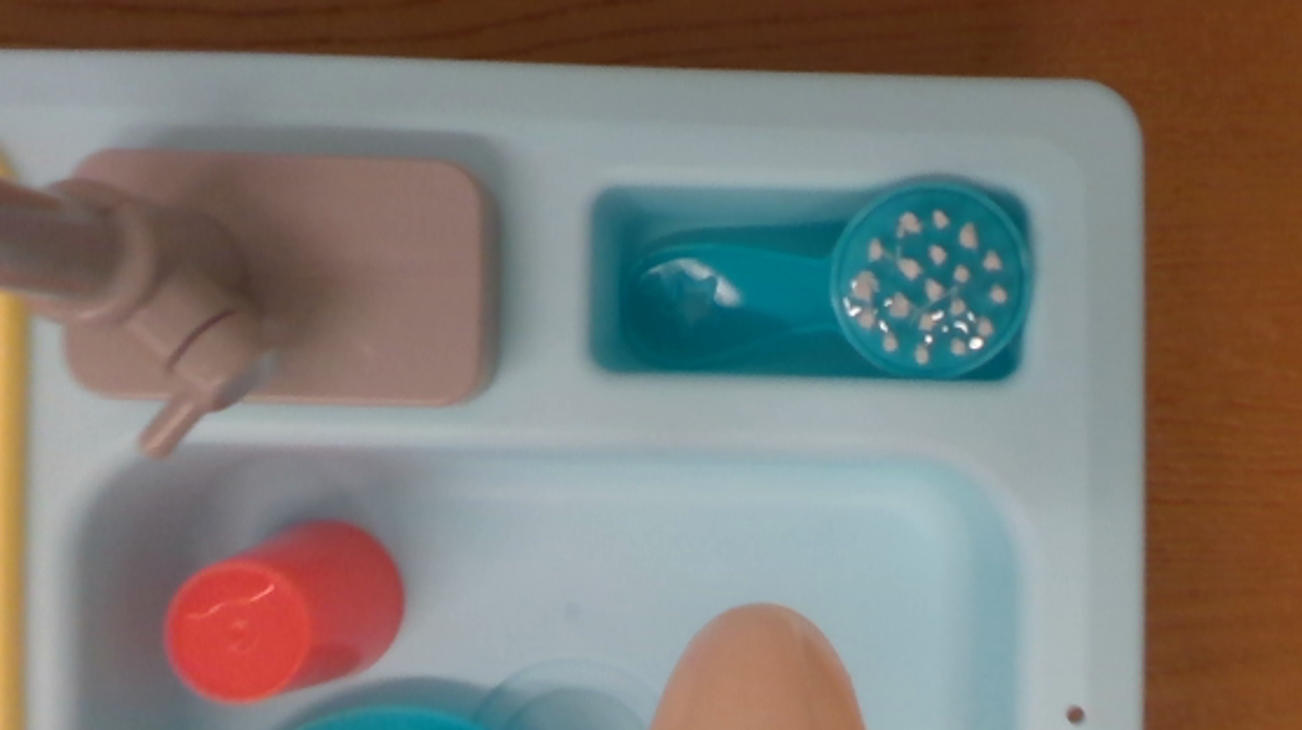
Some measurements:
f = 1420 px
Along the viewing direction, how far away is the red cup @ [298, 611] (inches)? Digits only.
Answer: 12.1
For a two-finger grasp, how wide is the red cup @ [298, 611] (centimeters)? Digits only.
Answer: 3.2
